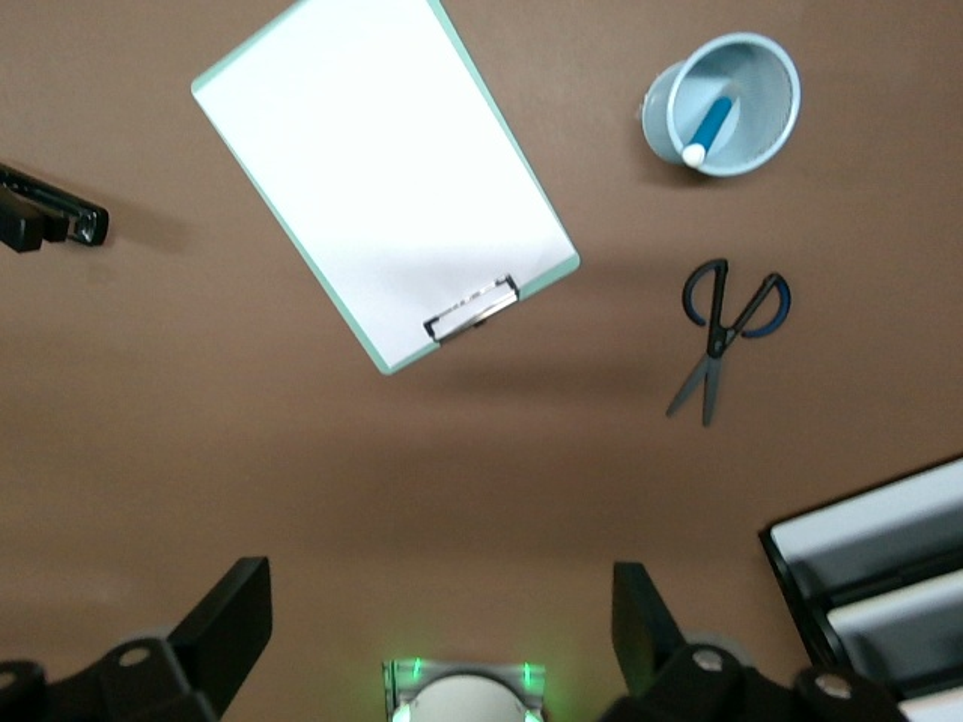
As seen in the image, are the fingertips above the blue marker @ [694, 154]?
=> no
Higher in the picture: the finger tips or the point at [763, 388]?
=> the point at [763, 388]
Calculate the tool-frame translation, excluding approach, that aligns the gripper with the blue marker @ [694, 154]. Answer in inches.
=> right: 6.1 and up: 6.8
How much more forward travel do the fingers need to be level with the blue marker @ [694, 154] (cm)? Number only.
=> 24.8
